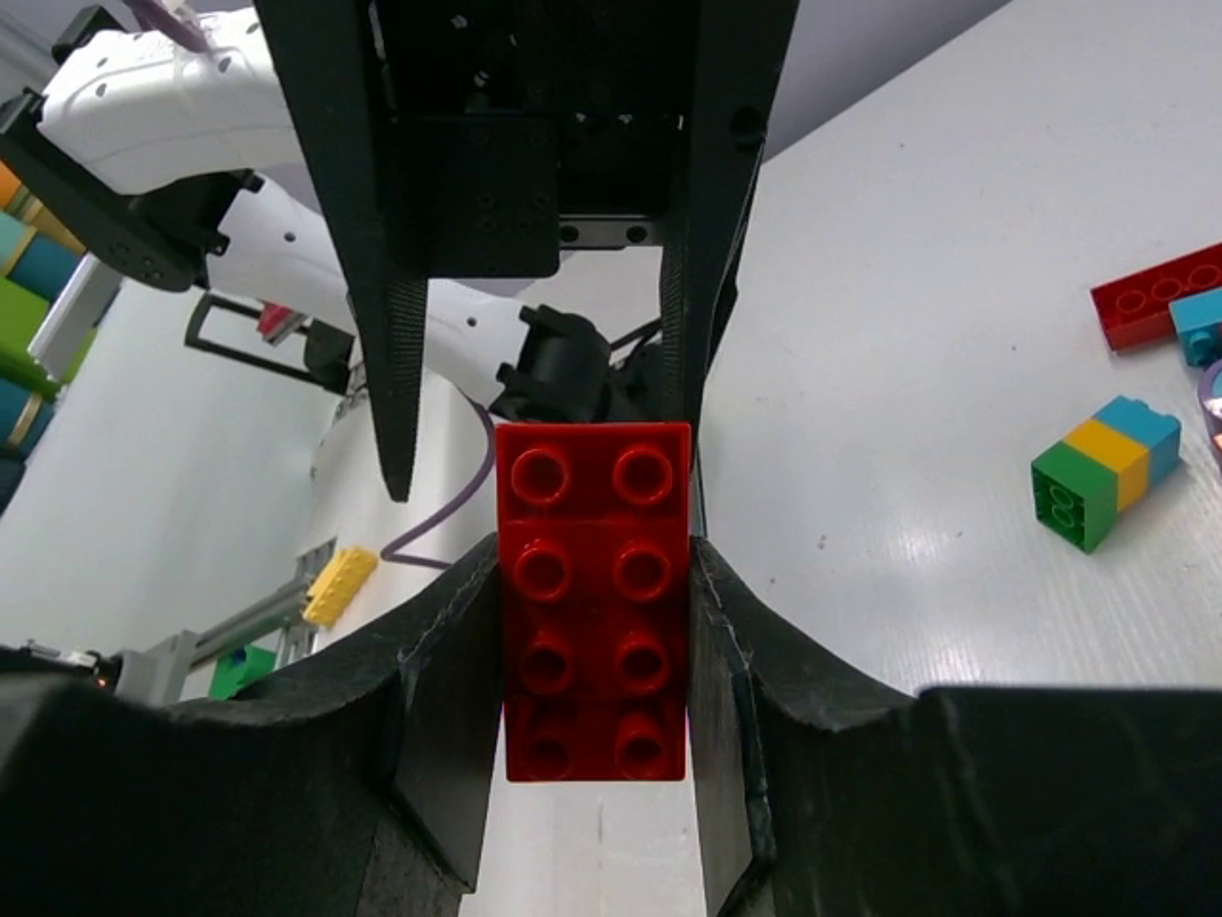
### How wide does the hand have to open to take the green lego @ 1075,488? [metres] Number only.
0.043

